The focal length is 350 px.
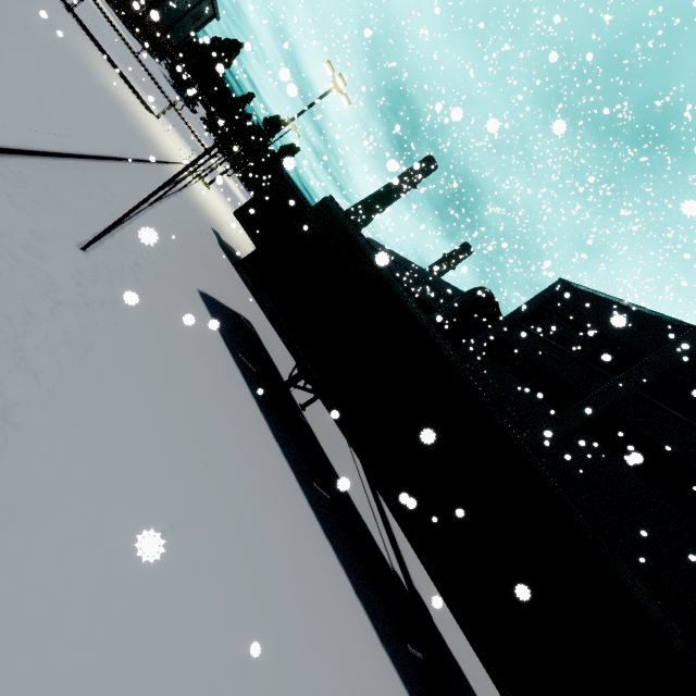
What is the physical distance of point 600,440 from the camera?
14766 millimetres

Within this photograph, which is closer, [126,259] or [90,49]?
[126,259]

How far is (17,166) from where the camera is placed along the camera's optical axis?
517 centimetres

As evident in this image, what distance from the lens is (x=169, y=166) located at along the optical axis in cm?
1505

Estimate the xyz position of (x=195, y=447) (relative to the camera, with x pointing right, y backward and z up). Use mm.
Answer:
(-2156, -4910, -1404)

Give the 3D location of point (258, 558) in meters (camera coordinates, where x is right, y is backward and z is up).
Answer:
(-1.20, -4.64, -2.81)

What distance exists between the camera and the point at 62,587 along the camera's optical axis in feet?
8.44

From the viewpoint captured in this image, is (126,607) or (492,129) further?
(492,129)

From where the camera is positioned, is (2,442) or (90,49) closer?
(2,442)

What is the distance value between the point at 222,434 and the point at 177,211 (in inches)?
363

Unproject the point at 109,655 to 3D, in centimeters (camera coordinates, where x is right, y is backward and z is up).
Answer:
(-175, -255, -225)

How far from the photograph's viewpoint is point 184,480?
4324 millimetres

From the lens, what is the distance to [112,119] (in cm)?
1109

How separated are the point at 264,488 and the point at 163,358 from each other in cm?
272

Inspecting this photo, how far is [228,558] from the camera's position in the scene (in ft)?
13.7

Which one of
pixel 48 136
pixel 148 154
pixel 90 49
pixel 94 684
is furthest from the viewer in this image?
pixel 90 49

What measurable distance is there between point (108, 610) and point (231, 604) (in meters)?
1.43

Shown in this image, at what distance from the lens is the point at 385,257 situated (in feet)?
11.4

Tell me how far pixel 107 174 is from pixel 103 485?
312 inches

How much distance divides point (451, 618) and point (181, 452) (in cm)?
956

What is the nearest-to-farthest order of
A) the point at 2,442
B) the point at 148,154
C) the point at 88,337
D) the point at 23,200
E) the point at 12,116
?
the point at 2,442, the point at 88,337, the point at 23,200, the point at 12,116, the point at 148,154

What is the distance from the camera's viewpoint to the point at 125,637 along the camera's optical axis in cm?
272

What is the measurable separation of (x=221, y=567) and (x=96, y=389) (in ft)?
8.18
